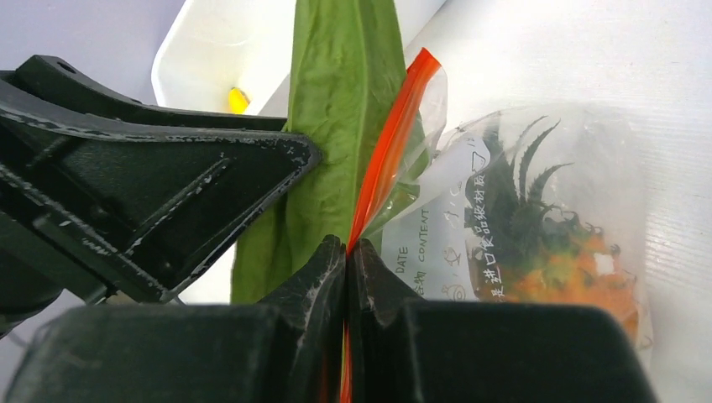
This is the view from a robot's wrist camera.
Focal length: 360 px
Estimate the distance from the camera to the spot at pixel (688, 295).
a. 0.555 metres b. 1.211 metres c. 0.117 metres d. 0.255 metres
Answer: d
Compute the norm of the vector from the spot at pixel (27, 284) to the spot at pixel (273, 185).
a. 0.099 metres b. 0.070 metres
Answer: a
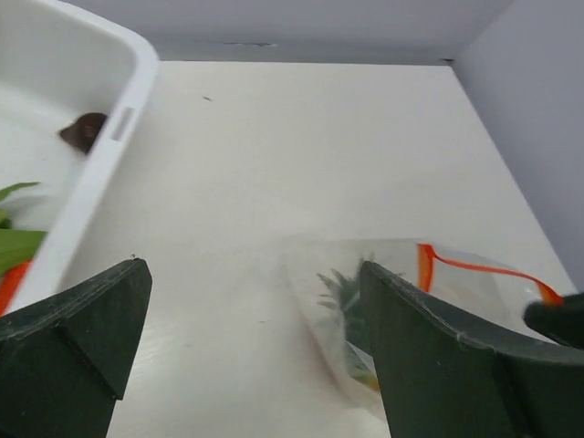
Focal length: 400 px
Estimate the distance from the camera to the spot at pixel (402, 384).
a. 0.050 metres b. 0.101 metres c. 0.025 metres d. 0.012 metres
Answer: b
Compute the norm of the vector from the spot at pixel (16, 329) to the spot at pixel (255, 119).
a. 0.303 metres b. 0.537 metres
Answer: b
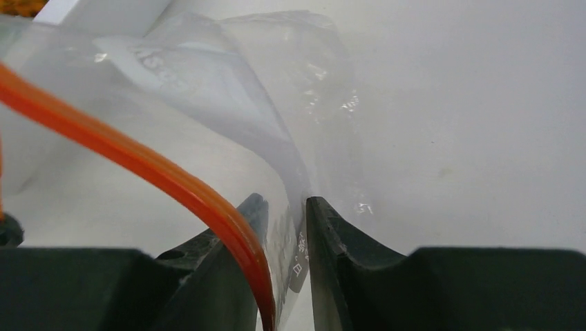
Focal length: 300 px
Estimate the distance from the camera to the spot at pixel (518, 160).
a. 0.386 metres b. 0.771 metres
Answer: a
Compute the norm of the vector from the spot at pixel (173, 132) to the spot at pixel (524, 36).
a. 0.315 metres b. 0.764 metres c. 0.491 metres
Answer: c
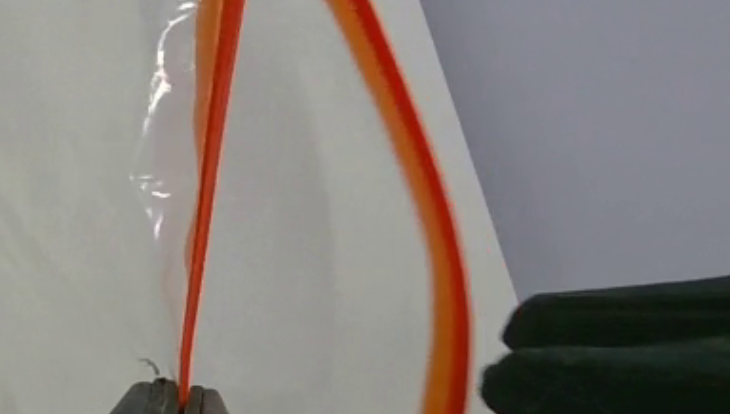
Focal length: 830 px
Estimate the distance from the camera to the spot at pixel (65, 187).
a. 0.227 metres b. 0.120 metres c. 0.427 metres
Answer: c
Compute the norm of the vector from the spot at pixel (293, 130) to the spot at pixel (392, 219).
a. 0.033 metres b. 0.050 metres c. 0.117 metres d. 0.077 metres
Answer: c
